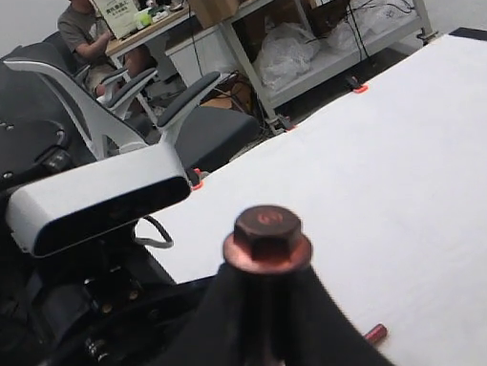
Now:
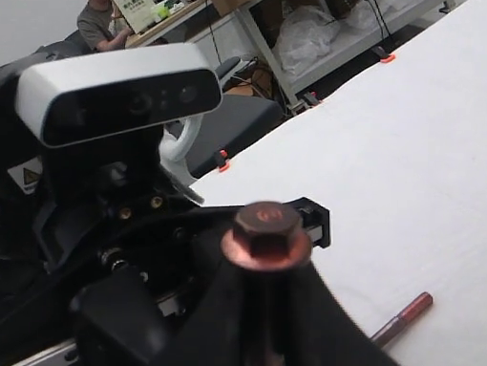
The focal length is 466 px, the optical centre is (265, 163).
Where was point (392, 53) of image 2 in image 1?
[365, 84]
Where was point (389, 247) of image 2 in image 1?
[350, 277]
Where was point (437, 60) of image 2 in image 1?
[407, 95]
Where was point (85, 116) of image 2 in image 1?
moved
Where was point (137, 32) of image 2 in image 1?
[119, 38]
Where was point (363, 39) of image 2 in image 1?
[342, 59]
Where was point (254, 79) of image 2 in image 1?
[234, 92]
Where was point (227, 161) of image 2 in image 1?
[201, 180]
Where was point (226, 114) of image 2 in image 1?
[204, 126]
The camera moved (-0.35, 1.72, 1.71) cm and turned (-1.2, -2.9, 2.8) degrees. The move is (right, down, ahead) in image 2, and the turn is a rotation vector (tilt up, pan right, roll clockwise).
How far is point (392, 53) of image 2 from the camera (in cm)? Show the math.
In image 1: (365, 84)
Lens distortion: small
Corrected for the turn = (365, 84) rotated by (1.2, 2.9, -2.8) degrees = (386, 67)
Disparity in y = 67 - 53 = 14 px
Pixels from centre = 67 - 163 = -96 px
Depth = (focal length × move down - pixels from centre × move ahead) / disparity = (466 × 1.72 - (-96) × 1.71) / 14 = (801.52 - (-164.16)) / 14 = 965.68 / 14 = 69.0 cm
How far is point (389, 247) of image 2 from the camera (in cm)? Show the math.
In image 1: (350, 277)
Lens distortion: small
Corrected for the turn = (350, 277) rotated by (1.2, 2.9, -2.8) degrees = (379, 263)
Disparity in y = 263 - 247 = 16 px
Pixels from centre = 263 - 163 = 100 px
Depth = (focal length × move down - pixels from centre × move ahead) / disparity = (466 × 1.72 - 100 × 1.71) / 16 = (801.52 - 171) / 16 = 630.52 / 16 = 39.4 cm
